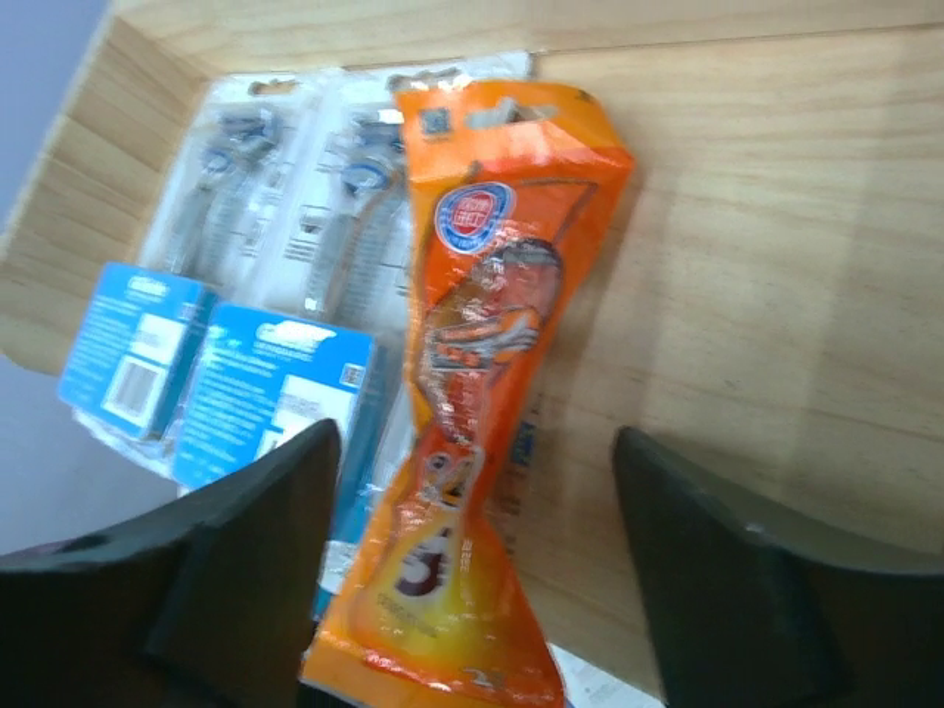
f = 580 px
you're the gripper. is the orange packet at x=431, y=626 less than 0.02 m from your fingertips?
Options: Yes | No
No
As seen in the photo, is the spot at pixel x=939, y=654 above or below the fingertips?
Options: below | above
below
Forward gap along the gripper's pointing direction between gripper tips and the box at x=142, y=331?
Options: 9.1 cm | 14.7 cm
9.1 cm
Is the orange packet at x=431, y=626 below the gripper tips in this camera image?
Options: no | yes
yes
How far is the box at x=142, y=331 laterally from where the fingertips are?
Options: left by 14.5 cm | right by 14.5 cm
left by 14.5 cm
